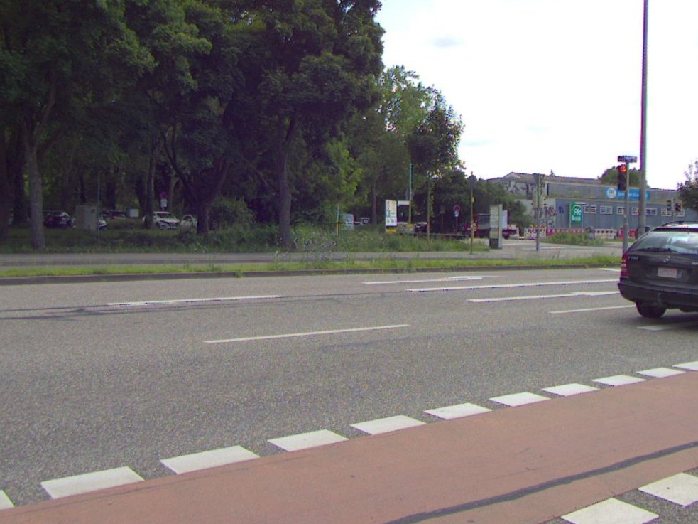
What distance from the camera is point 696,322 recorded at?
10.3 m

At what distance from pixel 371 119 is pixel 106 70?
5266 cm

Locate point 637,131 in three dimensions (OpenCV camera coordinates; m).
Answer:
(9.62, -4.28, 24.75)

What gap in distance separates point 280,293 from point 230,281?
1.80 metres

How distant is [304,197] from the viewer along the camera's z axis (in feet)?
170

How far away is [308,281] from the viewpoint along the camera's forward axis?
42.9 ft

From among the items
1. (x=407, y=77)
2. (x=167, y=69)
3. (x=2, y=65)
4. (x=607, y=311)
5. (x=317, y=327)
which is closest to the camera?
(x=317, y=327)

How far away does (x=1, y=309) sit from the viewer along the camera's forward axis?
8677 mm

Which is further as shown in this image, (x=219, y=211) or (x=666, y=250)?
(x=219, y=211)

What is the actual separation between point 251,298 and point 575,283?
24.4 ft

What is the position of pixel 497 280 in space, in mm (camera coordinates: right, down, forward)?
(2986, 334, 14924)

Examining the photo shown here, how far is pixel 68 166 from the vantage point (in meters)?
62.5

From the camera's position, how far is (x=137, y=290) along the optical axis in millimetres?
10794

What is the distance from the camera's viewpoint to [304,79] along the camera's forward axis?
25.2 m

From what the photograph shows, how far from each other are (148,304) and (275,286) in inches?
116

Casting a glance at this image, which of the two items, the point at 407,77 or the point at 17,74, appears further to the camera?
the point at 407,77

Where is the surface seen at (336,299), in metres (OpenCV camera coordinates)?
(-0.22, 0.55, 10.90)

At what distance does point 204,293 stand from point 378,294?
290cm

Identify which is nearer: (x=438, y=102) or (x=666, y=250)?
(x=666, y=250)

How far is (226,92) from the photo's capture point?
2594 centimetres

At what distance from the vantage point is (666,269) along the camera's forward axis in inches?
383

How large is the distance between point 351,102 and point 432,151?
24.5 ft

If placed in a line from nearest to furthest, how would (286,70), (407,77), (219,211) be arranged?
(286,70), (219,211), (407,77)
